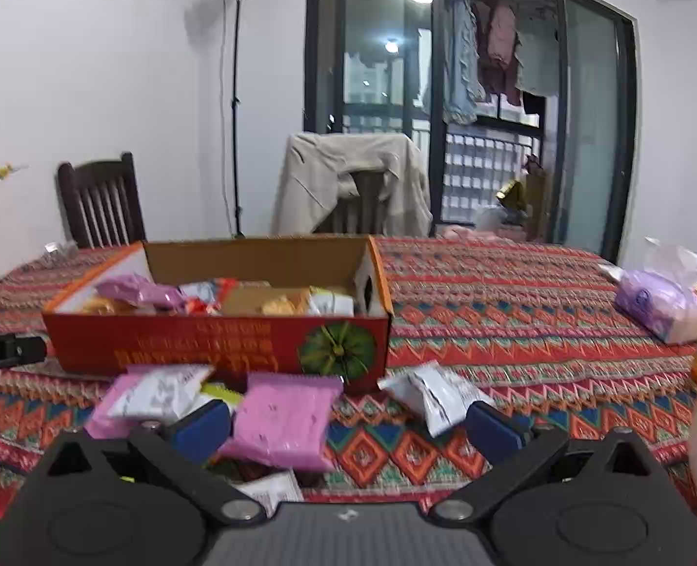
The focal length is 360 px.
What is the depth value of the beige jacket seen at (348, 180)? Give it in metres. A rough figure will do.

1.25

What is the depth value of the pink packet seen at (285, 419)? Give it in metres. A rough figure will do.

0.23

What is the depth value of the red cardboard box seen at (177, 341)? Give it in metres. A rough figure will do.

0.27

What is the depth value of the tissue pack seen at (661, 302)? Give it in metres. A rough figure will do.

0.37

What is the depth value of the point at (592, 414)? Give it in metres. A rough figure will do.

0.25

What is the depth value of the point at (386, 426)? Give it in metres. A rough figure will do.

0.25

